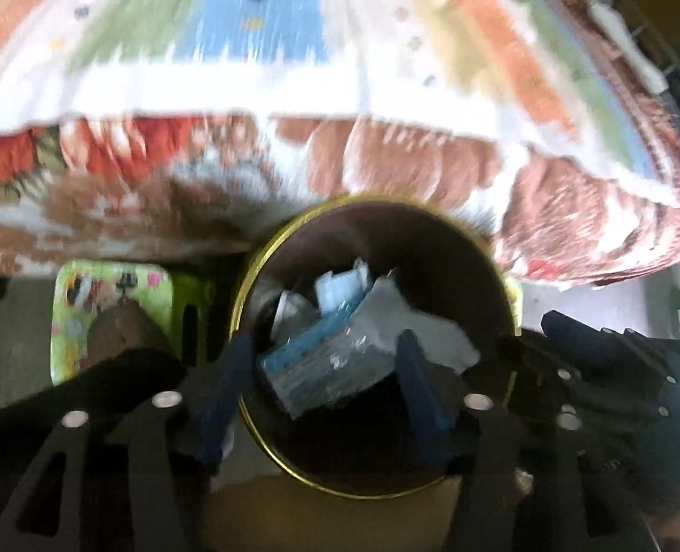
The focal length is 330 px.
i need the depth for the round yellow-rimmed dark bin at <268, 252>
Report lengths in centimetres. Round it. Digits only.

22

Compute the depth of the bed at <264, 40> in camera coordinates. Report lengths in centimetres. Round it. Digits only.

20

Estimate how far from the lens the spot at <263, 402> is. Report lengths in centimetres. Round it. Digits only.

28

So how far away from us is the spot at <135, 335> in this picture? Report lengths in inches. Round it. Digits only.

14

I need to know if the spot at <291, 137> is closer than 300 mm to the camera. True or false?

true

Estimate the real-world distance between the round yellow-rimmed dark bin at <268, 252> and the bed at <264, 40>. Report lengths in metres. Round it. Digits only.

0.17

